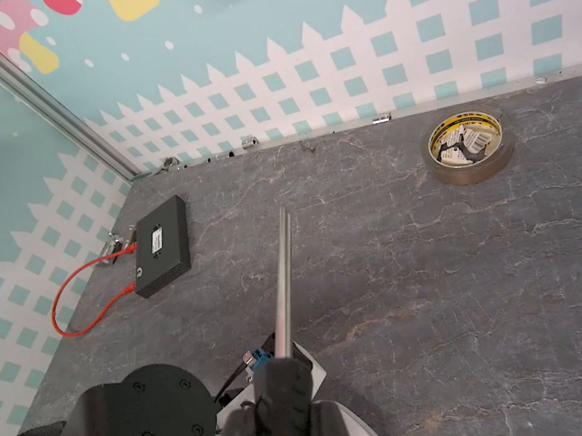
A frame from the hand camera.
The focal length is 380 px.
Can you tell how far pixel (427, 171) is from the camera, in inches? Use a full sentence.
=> Looking through the camera, pixel (427, 171) is about 19.5 inches away.
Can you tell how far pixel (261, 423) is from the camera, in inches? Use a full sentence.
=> Looking through the camera, pixel (261, 423) is about 2.8 inches away.
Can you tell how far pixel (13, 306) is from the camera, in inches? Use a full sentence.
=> Looking through the camera, pixel (13, 306) is about 27.2 inches away.
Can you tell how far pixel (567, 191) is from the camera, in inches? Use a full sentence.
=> Looking through the camera, pixel (567, 191) is about 15.7 inches away.
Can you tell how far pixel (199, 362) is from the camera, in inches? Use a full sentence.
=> Looking through the camera, pixel (199, 362) is about 20.5 inches away.
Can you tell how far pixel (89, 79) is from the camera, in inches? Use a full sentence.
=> Looking through the camera, pixel (89, 79) is about 27.9 inches away.
